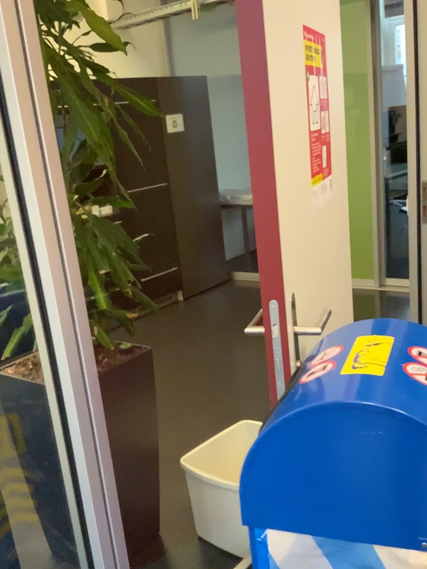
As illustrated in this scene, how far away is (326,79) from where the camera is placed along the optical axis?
5.17 feet

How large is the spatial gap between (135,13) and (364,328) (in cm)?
120

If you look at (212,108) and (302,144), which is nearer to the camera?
(302,144)

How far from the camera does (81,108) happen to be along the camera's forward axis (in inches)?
74.7

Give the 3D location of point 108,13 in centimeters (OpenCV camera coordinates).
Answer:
(-30, -79, 187)

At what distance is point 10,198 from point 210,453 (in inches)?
51.7

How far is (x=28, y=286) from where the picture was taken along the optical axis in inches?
52.7

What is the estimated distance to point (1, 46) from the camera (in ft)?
4.03

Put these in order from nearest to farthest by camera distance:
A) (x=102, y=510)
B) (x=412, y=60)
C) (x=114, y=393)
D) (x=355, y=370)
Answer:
(x=355, y=370) < (x=102, y=510) < (x=114, y=393) < (x=412, y=60)

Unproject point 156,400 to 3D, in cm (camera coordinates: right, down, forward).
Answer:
(-19, 38, 206)

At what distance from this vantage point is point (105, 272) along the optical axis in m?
1.90

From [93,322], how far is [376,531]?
1299 millimetres

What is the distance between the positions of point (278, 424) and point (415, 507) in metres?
0.22

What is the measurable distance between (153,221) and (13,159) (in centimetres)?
69

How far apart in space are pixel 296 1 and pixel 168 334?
1.03 meters

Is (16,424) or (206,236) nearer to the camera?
(16,424)

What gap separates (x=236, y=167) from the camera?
206 centimetres

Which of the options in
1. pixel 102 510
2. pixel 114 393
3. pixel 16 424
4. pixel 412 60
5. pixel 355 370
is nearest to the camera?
pixel 355 370

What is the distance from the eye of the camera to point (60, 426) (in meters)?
1.42

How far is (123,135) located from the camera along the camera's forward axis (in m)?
1.86

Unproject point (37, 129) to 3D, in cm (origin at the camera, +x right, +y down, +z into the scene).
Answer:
(-34, -30, 123)

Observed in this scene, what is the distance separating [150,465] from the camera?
2201 mm
